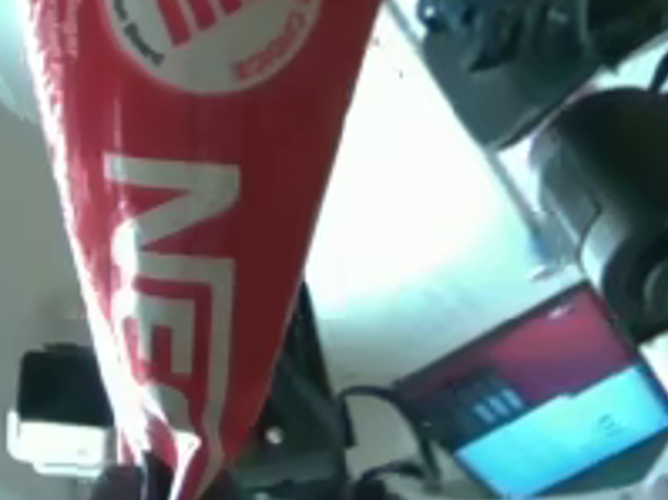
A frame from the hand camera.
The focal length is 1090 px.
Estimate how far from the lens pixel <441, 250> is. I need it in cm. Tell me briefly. Estimated at 342.8 centimeters.
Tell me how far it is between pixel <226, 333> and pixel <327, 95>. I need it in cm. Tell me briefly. ~2.0 centimeters
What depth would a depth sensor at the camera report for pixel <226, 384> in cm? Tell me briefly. Maybe 8.5 centimeters.
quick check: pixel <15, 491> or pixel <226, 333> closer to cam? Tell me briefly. The nearer one is pixel <226, 333>.
